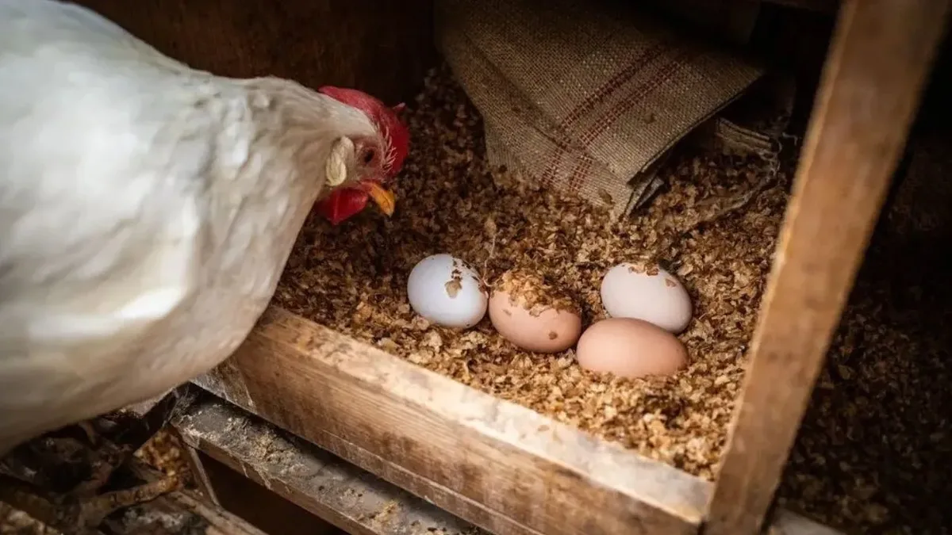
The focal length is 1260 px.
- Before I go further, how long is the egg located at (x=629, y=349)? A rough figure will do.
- 6 cm
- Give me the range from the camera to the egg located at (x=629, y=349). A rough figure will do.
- 65 cm
